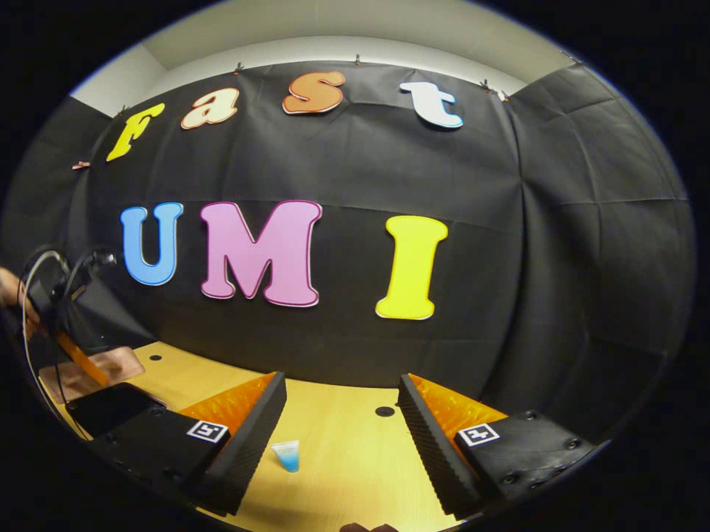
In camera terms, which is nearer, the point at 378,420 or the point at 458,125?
the point at 378,420

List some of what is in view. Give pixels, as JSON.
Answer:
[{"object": "tube", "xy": [287, 454]}]

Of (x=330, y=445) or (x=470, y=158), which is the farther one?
(x=470, y=158)

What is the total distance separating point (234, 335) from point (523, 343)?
0.933 metres

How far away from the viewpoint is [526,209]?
615 mm

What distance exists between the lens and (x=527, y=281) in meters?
0.607

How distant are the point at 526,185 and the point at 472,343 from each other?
0.623 m

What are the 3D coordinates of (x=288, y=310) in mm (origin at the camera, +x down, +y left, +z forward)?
(143, 186, 639)

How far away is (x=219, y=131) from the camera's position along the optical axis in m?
0.583

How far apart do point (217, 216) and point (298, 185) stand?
262 millimetres

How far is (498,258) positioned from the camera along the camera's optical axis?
0.632 meters

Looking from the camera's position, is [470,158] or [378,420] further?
[470,158]

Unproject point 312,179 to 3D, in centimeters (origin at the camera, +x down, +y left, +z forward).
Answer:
(-27.1, 11.4, 60.4)

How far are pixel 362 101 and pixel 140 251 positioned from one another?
96.2cm

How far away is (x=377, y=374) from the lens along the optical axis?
2.195 feet

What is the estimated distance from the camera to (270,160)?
0.597 meters

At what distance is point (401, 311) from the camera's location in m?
0.637

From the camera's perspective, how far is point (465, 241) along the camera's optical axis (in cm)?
62.6
